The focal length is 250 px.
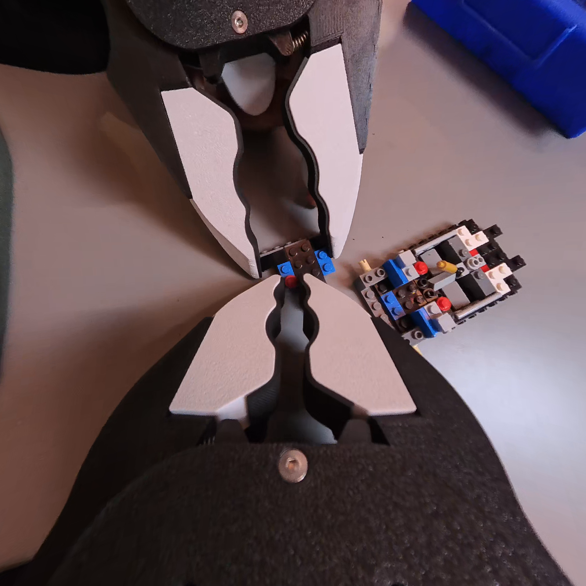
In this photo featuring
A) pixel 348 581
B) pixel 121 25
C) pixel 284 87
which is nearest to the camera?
pixel 348 581

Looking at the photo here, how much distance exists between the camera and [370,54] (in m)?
0.098

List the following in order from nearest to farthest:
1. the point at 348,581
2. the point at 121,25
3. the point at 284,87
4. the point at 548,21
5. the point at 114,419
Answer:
the point at 348,581 → the point at 114,419 → the point at 121,25 → the point at 284,87 → the point at 548,21

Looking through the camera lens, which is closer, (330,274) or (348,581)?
(348,581)

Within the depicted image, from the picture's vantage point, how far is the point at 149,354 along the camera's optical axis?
0.461 ft

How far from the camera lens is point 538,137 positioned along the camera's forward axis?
191mm

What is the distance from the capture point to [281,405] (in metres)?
0.138

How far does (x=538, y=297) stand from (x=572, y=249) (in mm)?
47

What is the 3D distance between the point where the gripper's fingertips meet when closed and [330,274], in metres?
0.028

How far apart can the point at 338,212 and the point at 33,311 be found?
18.3 centimetres

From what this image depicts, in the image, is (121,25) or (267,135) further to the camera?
(267,135)

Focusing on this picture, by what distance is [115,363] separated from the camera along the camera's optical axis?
0.455ft

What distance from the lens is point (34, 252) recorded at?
15.1cm

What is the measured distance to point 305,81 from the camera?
10.0cm

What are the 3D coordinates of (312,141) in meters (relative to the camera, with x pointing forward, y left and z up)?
(0.110, -0.009, 0.068)

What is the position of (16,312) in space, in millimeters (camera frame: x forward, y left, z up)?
(142, 160, -12)

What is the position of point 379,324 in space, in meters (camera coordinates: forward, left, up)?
(0.092, -0.032, -0.012)

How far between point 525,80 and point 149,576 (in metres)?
0.323

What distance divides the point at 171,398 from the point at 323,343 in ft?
0.157

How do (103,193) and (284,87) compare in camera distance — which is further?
(103,193)

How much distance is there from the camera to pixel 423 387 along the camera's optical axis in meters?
0.069

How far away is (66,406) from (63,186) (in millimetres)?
138

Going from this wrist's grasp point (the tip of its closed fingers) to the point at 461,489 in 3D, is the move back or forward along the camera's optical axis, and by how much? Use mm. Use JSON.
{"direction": "back", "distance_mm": 95}

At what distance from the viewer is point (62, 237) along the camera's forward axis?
154 millimetres

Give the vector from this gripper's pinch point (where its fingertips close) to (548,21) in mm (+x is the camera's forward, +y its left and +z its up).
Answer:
(12, -163, 164)

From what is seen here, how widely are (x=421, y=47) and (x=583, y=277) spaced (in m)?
0.220

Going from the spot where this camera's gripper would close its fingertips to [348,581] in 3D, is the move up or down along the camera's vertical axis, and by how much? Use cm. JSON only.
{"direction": "down", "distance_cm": 5.1}
